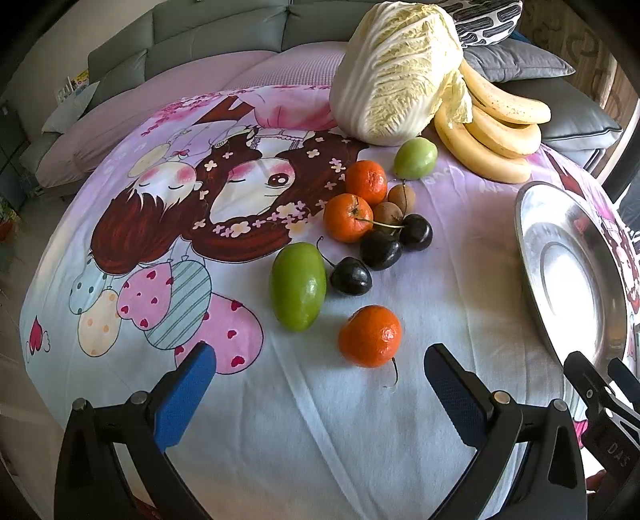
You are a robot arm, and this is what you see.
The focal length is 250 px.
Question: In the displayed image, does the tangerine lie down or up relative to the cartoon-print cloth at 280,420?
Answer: up

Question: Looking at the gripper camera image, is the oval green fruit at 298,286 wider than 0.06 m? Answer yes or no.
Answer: no

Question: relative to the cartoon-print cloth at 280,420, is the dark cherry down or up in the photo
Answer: up

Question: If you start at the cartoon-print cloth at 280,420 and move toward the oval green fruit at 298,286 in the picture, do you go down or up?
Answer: up

